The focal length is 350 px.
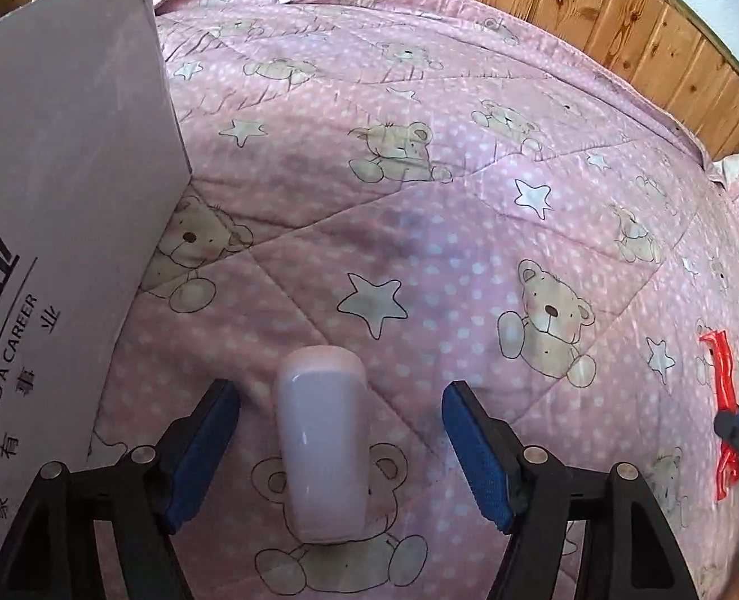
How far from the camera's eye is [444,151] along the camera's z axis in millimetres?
197

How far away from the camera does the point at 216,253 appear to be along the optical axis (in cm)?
14.3

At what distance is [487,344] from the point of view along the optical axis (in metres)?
0.140

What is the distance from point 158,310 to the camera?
12.6cm

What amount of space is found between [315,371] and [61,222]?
0.088 metres

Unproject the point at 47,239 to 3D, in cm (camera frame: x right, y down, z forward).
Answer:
(-9.1, -1.7, 6.6)

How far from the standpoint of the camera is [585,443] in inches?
4.89

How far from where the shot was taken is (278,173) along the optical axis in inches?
6.64

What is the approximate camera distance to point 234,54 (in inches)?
9.10

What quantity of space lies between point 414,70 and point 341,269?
22.5cm

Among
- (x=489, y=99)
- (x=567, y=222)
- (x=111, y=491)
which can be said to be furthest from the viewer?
(x=489, y=99)

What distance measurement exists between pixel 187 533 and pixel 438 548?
0.088 m

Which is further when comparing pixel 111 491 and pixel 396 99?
pixel 396 99

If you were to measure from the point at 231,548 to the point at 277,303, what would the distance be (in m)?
0.096

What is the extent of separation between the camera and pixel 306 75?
0.221m

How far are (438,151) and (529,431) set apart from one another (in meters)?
0.163

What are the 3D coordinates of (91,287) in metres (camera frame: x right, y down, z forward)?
(-0.096, -0.004, 0.092)

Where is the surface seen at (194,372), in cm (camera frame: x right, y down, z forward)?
(-6.5, 2.8, 11.7)

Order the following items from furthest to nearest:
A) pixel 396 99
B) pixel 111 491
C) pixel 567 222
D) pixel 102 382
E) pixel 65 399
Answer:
pixel 396 99 → pixel 567 222 → pixel 102 382 → pixel 65 399 → pixel 111 491

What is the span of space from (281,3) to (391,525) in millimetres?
501

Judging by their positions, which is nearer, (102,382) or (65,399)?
(65,399)

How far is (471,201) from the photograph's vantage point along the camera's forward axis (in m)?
0.179
